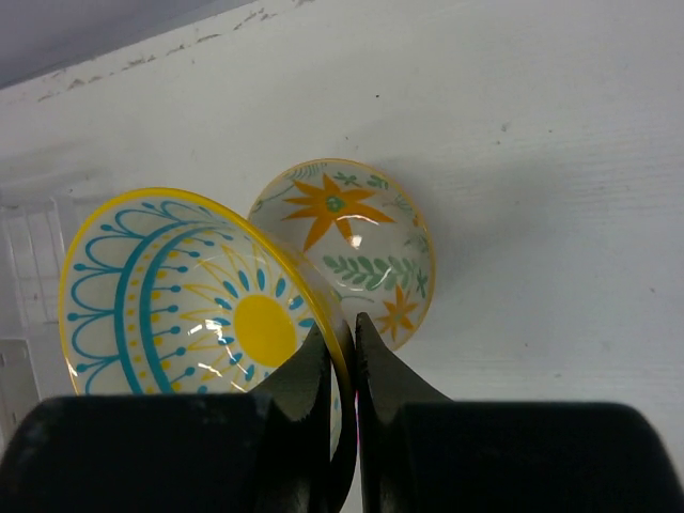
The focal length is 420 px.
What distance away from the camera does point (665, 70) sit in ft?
0.721

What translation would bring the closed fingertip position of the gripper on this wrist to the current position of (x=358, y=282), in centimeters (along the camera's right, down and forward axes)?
(0.7, -0.4, 14.3)

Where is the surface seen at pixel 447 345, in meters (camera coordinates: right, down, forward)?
(0.065, 0.055, 0.282)

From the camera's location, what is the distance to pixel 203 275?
0.546 ft

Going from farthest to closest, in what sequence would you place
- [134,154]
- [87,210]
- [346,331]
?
[87,210], [134,154], [346,331]

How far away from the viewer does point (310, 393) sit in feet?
0.264

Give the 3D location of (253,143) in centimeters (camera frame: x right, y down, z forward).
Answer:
(-7.2, -8.9, 31.2)

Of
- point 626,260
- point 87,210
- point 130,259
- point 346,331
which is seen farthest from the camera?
point 87,210

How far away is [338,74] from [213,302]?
188 mm

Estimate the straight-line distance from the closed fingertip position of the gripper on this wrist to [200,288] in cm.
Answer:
6.2

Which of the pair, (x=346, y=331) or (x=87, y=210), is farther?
(x=87, y=210)

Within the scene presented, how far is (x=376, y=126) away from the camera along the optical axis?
0.912ft

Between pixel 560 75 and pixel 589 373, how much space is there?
0.579 ft

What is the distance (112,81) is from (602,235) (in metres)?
0.389

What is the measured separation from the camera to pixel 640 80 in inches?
8.81

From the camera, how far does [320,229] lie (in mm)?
291

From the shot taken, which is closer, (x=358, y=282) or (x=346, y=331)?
(x=346, y=331)

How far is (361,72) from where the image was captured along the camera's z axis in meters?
0.276

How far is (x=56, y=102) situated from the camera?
0.377 metres

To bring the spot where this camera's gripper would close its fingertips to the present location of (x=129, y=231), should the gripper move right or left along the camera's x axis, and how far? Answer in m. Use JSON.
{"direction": "left", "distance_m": 0.075}

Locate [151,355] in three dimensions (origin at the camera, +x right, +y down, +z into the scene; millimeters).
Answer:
(-80, 37, 168)

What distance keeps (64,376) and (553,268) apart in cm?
31.0

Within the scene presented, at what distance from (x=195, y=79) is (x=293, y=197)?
14.5 centimetres

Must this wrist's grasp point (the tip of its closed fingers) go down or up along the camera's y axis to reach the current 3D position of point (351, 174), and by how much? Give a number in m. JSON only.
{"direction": "up", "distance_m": 0.068}

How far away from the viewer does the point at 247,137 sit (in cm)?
31.3

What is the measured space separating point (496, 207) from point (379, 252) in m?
0.079
